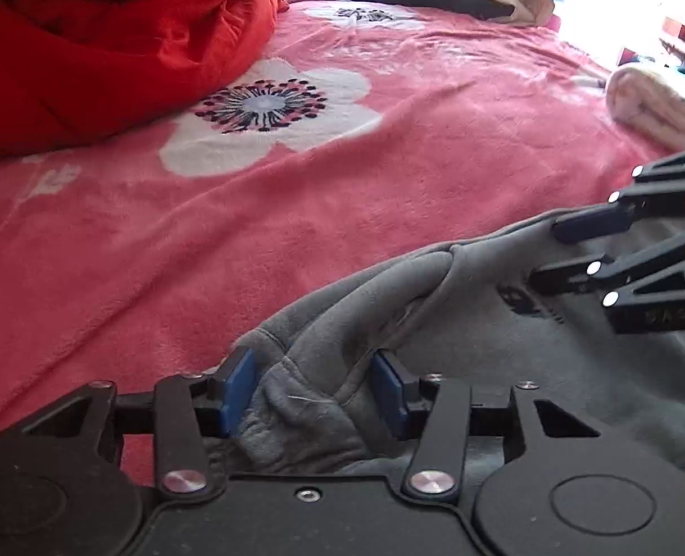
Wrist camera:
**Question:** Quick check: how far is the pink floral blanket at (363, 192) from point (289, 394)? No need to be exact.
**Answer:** 152 mm

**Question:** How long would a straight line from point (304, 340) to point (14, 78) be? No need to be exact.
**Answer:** 296 mm

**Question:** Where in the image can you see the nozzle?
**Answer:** I can't find the nozzle in this picture.

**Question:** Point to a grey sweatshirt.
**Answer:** (475, 326)

